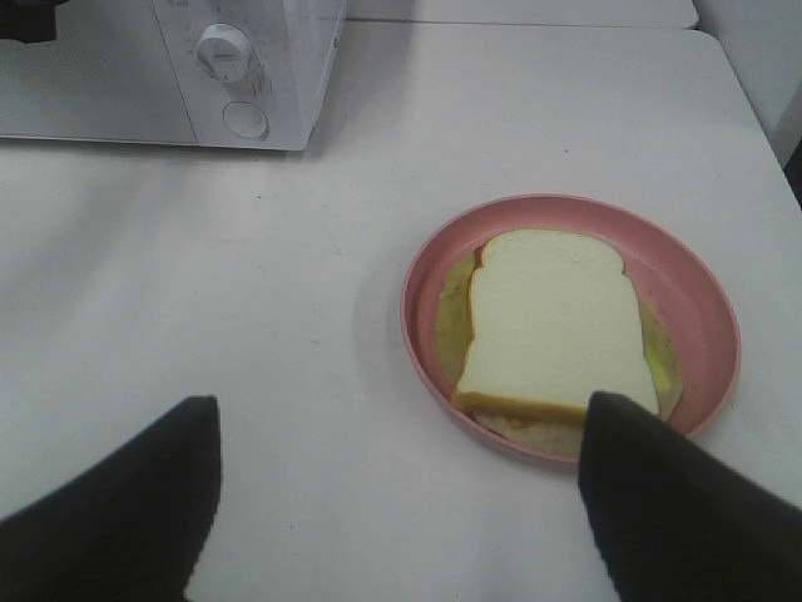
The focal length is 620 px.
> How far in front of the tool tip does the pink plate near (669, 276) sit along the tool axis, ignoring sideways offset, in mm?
303 mm.
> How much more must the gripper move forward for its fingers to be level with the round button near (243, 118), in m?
0.416 m.
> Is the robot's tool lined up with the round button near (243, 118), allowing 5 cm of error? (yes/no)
No.
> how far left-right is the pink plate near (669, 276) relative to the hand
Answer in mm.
Right 193 mm.
